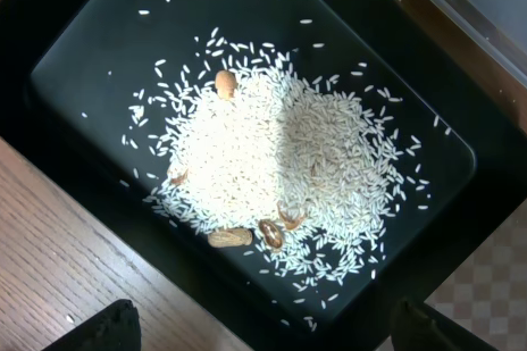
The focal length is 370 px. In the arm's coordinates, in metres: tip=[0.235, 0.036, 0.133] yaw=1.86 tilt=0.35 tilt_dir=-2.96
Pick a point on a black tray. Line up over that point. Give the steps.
Black tray: at (36, 61)
Spot straight below the gripper: (252, 217)
Offset right in the picture: about -0.131 m
Offset up in the picture: about 0.093 m
Picture right, in the arm's axes = (cos(yaw), sin(yaw)) = (cos(1.86), sin(1.86)) = (-0.285, 0.958)
Picture up, in the arm's axes = (-sin(yaw), cos(yaw)) = (-0.958, -0.285)
Move = offset right * picture right + offset up * picture up = -0.131 * (-0.285, 0.958) + 0.093 * (-0.958, -0.285) = (-0.052, -0.152) m
New position = tip + move = (0.235, 0.036) + (-0.052, -0.152) = (0.183, -0.116) m
Distance to move = sqrt((-0.052)^2 + (-0.152)^2) = 0.161 m
Lined up before the move (within 0.02 m)? 0.161 >= 0.02, so no
